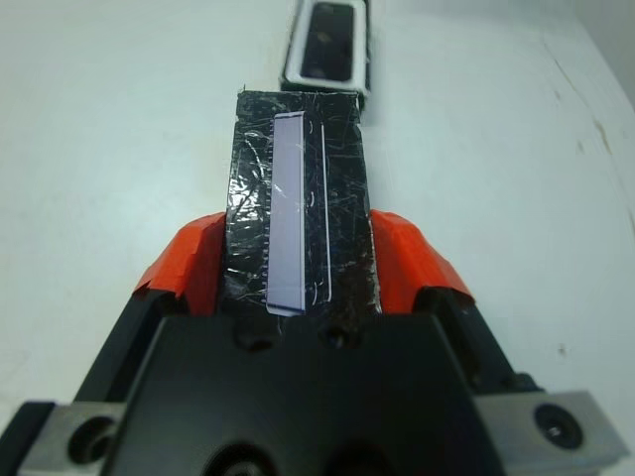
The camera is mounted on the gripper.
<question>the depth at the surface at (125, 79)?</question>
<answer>180 mm</answer>
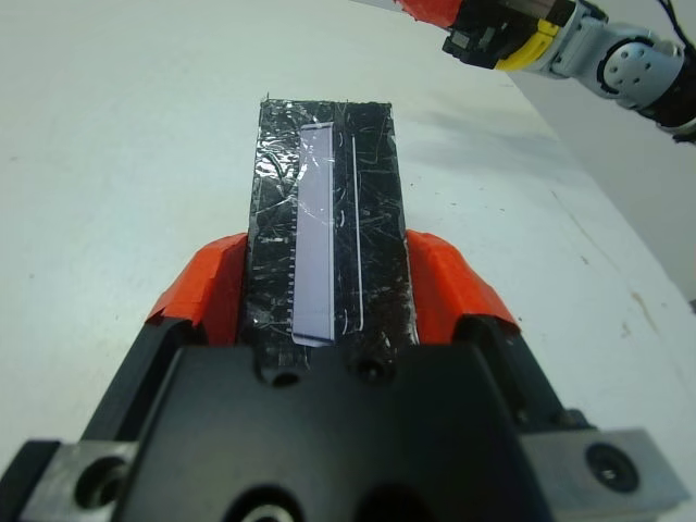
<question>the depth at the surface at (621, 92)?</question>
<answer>238 mm</answer>
